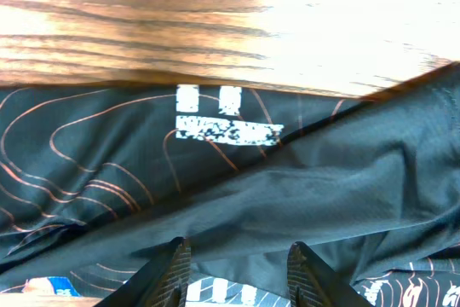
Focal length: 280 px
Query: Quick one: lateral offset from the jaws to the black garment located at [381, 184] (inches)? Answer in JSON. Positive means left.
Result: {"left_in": -2.8}
